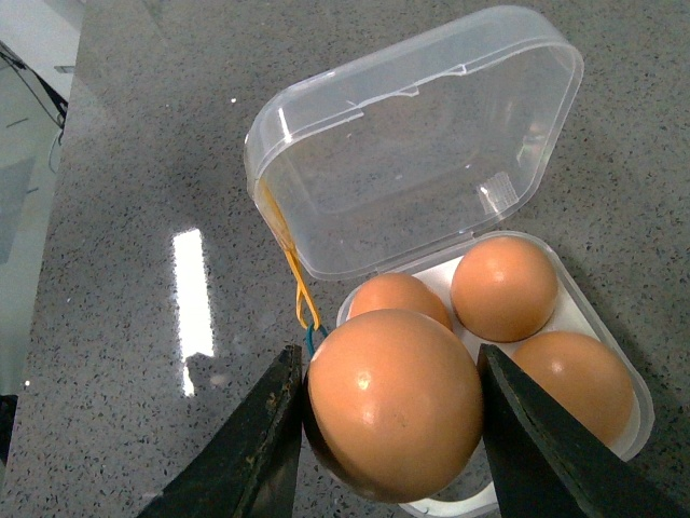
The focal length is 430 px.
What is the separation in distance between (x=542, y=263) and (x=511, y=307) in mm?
21

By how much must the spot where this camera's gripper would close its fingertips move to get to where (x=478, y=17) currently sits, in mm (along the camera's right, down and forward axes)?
(27, -87, 12)

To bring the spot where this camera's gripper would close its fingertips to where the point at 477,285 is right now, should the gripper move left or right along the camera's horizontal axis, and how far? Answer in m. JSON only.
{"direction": "right", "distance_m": 0.044}

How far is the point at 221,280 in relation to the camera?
0.861 ft

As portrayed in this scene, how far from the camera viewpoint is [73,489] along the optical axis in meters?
0.218

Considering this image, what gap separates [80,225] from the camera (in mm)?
321

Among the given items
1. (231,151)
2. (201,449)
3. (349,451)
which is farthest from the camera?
(231,151)

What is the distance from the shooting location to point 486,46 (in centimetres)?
10.8

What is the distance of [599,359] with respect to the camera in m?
0.142

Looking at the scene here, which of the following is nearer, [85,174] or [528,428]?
[528,428]

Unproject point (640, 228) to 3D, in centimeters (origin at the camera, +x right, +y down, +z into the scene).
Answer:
(15.1, -1.9, 21.8)

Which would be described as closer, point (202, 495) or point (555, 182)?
point (202, 495)

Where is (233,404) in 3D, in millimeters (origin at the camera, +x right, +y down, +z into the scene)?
(-58, 72, 221)

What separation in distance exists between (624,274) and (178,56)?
41.8cm

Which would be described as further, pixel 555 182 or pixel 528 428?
pixel 555 182

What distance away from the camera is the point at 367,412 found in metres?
0.079

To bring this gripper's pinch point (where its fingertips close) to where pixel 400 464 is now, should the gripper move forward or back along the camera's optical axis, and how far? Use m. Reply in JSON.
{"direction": "back", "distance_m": 0.023}

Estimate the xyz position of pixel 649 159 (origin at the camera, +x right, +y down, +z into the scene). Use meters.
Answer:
(0.170, -0.059, 0.238)

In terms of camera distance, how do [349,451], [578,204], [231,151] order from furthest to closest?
1. [231,151]
2. [578,204]
3. [349,451]

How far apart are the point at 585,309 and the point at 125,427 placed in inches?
9.11

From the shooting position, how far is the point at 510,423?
0.078 metres

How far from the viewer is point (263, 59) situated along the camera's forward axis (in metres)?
0.375

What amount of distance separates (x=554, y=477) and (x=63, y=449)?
258 mm

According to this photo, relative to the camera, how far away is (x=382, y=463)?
0.078 m

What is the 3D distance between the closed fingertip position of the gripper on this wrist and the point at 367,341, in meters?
0.016

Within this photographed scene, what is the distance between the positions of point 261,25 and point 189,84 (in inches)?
3.66

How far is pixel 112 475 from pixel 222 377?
2.82 inches
